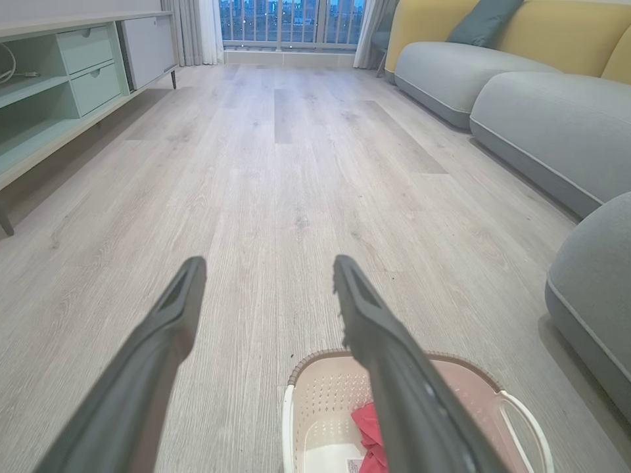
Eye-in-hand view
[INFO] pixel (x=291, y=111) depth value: 82in.
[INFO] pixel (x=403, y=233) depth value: 41in.
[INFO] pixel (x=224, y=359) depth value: 25in.
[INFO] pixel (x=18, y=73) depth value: 38in.
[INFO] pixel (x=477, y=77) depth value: 69in.
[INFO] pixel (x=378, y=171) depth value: 56in.
